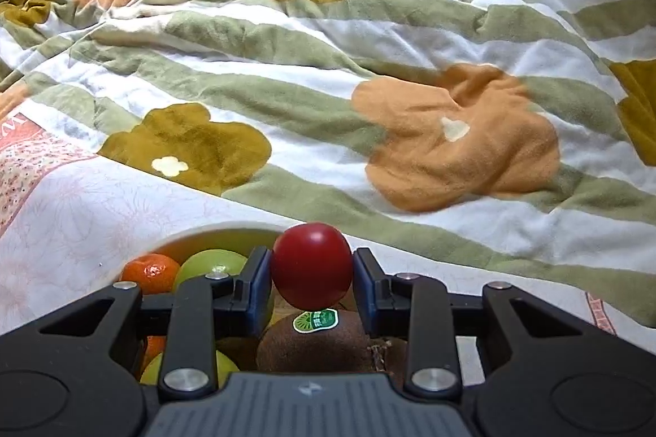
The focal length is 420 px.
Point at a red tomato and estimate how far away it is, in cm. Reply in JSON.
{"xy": [313, 258], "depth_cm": 13.2}
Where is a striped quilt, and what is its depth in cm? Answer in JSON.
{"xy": [498, 100], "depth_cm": 52.7}
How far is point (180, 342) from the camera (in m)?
0.068
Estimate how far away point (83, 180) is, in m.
0.334
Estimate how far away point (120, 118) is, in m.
0.669
